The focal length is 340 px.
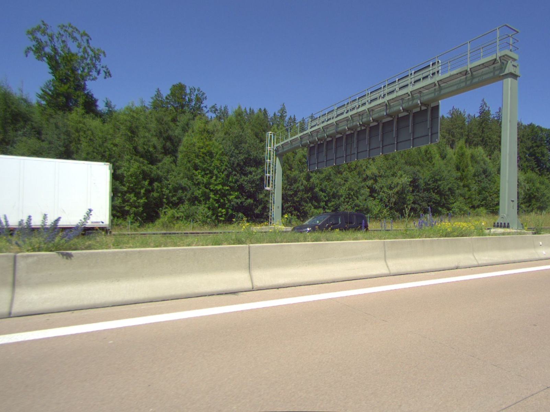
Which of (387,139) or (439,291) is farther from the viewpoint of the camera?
(387,139)

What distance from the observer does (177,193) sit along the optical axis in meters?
36.9

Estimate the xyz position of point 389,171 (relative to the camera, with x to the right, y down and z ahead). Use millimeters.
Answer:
(16541, -4781, 47717)

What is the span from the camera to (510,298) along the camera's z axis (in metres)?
5.62

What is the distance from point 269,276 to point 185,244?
168 cm

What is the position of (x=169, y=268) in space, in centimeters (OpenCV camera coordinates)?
(-178, 103, 590)

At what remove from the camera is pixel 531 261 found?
9.90 metres

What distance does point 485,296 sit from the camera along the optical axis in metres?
5.73

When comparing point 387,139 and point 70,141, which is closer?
point 387,139

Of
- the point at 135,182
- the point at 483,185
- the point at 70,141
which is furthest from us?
the point at 483,185

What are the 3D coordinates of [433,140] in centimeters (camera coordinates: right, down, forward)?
(799, -319, 1654)

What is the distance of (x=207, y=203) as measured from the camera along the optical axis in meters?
37.1

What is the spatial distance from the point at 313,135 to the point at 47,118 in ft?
87.2

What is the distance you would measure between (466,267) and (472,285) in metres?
2.48

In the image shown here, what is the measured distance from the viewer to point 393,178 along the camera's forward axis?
4550 centimetres

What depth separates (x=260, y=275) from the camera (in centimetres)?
647

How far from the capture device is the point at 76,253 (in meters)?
5.35

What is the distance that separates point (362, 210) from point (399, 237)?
37582 millimetres

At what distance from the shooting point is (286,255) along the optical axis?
22.6 ft

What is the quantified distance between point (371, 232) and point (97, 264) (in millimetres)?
6018

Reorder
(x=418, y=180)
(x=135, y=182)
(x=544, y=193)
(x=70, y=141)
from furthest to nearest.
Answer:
(x=544, y=193)
(x=418, y=180)
(x=70, y=141)
(x=135, y=182)

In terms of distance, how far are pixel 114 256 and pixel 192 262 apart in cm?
122

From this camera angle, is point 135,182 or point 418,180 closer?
point 135,182
